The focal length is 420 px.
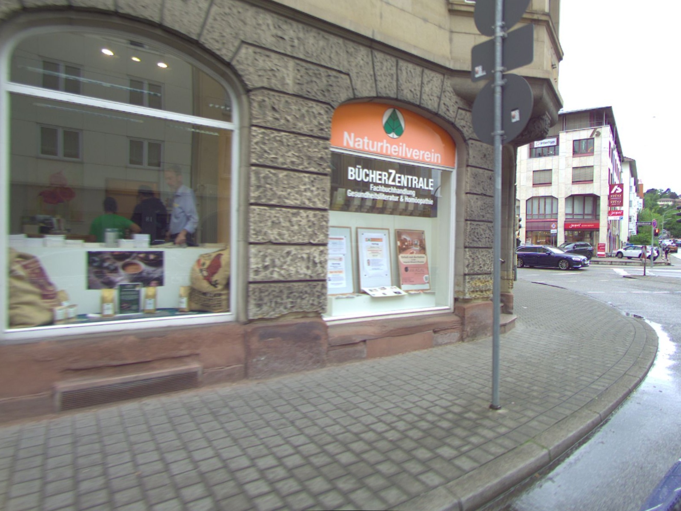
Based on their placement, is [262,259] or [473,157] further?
[473,157]

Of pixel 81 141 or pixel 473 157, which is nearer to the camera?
pixel 473 157

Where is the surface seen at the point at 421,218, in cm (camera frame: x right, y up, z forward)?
(127, 56, 654)

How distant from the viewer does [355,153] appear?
532cm

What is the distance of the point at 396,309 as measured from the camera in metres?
5.73

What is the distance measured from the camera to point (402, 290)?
596cm

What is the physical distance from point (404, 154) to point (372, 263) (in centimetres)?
151

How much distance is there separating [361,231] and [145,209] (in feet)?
9.63

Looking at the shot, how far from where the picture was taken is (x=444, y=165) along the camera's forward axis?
615 centimetres

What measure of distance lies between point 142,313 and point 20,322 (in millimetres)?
1046

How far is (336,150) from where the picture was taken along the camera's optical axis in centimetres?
516

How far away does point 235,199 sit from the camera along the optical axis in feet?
14.5

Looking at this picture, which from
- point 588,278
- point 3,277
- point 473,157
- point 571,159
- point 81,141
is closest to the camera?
point 3,277

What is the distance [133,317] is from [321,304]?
7.43ft

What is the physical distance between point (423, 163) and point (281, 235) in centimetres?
251

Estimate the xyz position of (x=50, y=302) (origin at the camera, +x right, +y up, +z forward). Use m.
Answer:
(-2.49, -0.39, 3.72)

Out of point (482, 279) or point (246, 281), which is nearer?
point (246, 281)

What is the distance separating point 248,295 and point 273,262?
1.35 feet

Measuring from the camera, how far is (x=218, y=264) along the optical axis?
442 cm

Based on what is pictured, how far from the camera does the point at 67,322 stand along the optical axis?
149 inches

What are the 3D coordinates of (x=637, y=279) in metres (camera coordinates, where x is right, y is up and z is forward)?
(12.28, -0.95, 17.08)

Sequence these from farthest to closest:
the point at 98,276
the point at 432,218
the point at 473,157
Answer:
the point at 432,218
the point at 473,157
the point at 98,276

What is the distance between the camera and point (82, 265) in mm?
4181
